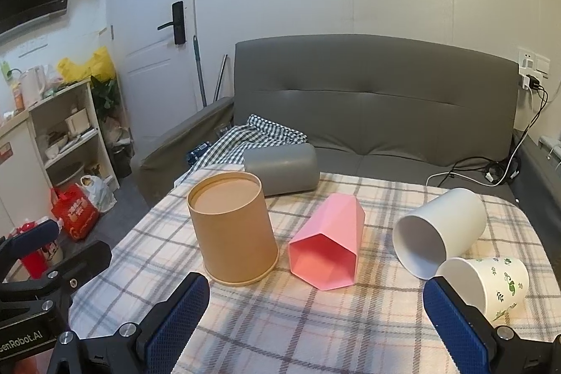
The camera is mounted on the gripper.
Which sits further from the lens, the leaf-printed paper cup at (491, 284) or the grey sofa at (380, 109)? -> the grey sofa
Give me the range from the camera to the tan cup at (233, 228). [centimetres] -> 21.1 cm
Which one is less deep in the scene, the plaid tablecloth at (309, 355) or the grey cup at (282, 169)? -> the plaid tablecloth
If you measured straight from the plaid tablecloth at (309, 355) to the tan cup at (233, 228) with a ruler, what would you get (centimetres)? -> 12.5 cm
